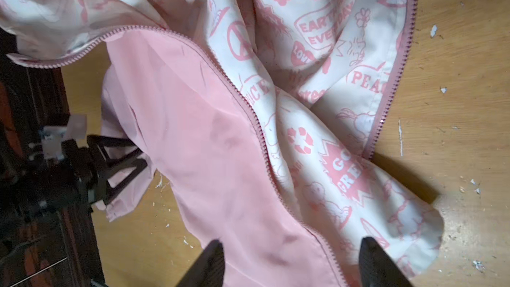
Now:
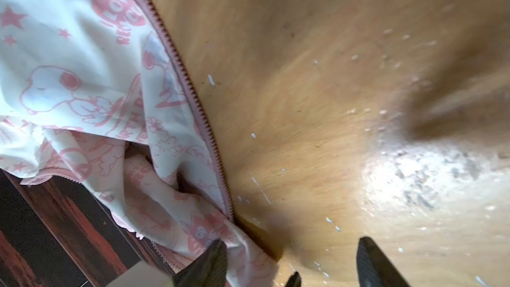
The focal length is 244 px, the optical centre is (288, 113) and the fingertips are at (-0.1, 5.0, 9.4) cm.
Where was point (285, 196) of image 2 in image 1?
[432, 152]
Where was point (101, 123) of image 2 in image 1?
out of view
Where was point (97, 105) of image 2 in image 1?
out of view
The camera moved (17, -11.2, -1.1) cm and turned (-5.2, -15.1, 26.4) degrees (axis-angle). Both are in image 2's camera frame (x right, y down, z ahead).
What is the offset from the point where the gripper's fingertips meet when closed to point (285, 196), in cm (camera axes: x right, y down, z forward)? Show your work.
Match in image 1: (432, 152)
Lens distortion: small
With the camera's turn undone = (432, 152) rotated by (5.2, 15.1, -26.4) degrees = (534, 36)
Parallax in x = 534 - 285 = 249 px
Pixels from centre = 534 - 288 = 246 px
Depth = (focal length × move right - pixels from centre × move ahead) / parallax = (244 × 17 - 246 × (-1.1)) / 249 = (4148 - (-270.6)) / 249 = 4418.6 / 249 = 17.7 cm
Right of the camera ≈ -0.2 cm
Down from the camera ≈ 5.7 cm
Offset = (right, down, depth) - fingertips = (-0.2, 5.7, 17.7) - (-0.1, 5.0, 9.4) = (-0.1, 0.7, 8.3) cm
Would closing now pinch that exact spot? no
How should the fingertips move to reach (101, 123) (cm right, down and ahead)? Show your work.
Match in image 1: out of view, so can't triangulate
Estimated depth ≈ 19.1 cm
Right of the camera = (x - centre x) × depth / focal length = (101 - 288) × 19.1 / 244 = -14.6 cm
Down from the camera = (y - centre y) × depth / focal length = (123 - 113) × 19.1 / 244 = 0.8 cm
Offset = (right, down, depth) - fingertips = (-14.6, 0.8, 19.1) - (-0.1, 5.0, 9.4) = (-14.5, -4.2, 9.7) cm
Would closing now pinch that exact spot? no
